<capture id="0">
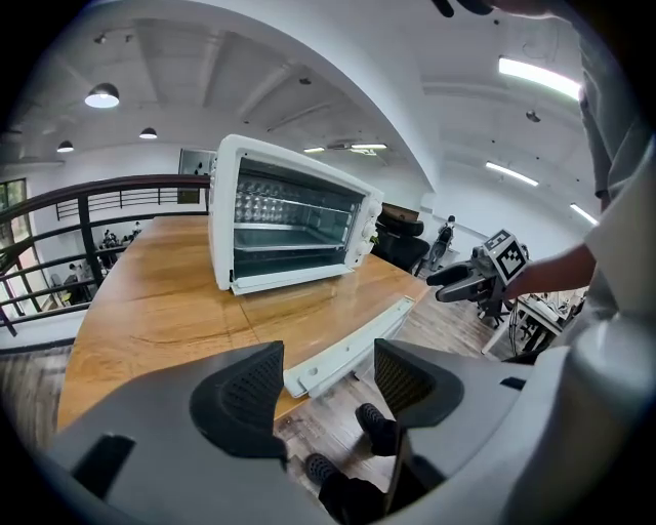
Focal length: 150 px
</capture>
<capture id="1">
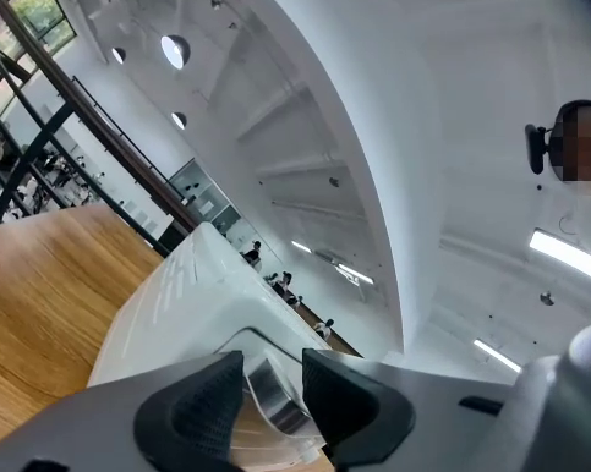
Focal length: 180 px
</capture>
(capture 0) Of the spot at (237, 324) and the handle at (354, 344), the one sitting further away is the spot at (237, 324).
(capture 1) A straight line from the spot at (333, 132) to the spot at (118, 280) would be 155.6 cm long.
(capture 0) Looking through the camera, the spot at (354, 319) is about 30.7 cm away.
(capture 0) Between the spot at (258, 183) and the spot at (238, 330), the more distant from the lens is the spot at (258, 183).
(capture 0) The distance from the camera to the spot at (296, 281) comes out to 34.1 cm.
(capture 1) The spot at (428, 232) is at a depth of 240.4 cm.
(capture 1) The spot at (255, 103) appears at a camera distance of 352.6 cm.
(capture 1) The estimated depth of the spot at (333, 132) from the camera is 136.3 cm.
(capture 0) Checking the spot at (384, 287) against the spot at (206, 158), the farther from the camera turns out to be the spot at (206, 158).
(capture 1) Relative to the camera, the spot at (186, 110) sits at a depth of 413.4 cm.
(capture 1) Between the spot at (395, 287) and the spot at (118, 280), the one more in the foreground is the spot at (118, 280).
